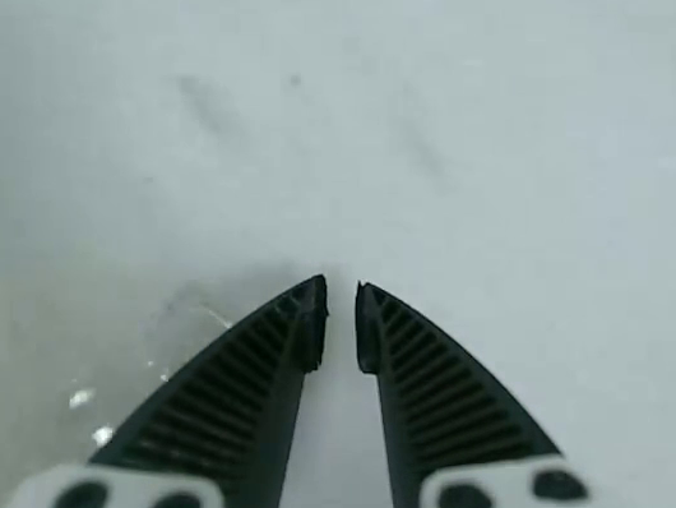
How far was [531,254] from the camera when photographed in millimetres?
162

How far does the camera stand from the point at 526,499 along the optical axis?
7.5cm

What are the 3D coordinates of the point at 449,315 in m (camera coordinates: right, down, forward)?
(0.032, 0.018, 0.163)

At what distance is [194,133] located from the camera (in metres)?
0.153

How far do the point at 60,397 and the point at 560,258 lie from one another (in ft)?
0.475

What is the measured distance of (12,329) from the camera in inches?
6.35

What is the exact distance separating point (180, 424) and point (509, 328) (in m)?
0.102

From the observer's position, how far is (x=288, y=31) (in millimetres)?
148

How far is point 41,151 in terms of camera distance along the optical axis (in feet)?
0.506

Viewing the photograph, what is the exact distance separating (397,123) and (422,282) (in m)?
0.045

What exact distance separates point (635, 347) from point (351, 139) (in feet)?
0.339

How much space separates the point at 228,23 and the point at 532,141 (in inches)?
3.45

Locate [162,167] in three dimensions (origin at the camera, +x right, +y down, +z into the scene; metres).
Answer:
(-0.046, -0.023, 0.154)

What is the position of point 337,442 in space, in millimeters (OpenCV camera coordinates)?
(0, 54, 166)

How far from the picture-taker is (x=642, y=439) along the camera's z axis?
16.8 cm

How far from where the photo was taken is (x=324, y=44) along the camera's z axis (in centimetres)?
14.9

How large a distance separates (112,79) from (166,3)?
0.078 ft

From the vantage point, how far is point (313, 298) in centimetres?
12.7
